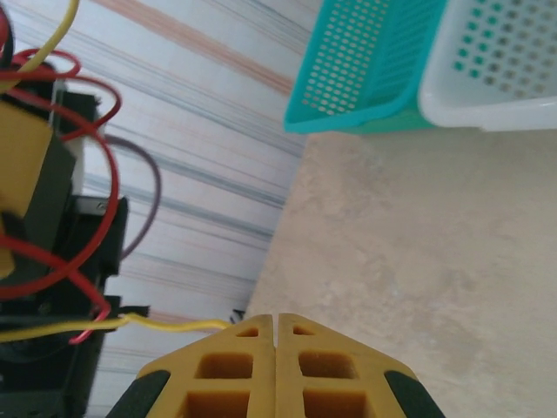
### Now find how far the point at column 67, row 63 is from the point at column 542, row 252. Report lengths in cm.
Approximately 67.1 cm.

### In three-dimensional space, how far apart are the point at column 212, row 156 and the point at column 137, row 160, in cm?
Approximately 13.8 cm.

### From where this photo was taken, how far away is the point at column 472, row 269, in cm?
Approximately 29.2 cm.

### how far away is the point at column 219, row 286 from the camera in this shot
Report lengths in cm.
Approximately 71.7 cm.

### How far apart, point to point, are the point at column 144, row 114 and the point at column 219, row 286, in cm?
Approximately 36.6 cm.

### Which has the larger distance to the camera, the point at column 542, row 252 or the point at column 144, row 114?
The point at column 144, row 114.

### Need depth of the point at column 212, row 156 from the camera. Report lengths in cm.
Approximately 66.6 cm.

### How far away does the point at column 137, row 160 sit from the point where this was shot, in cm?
Approximately 61.8 cm.

